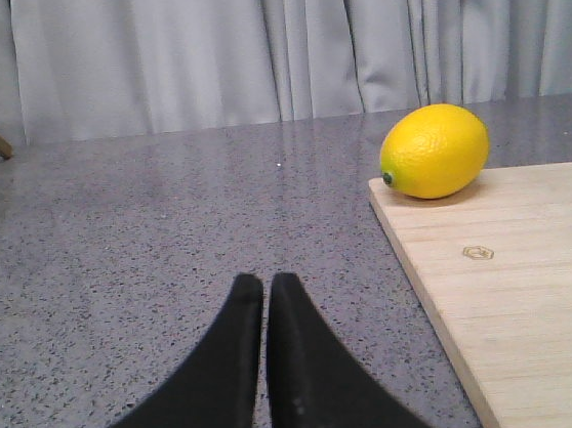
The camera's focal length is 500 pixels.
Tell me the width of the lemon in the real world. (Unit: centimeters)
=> 7.7 cm.
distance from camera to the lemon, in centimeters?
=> 35.0 cm.
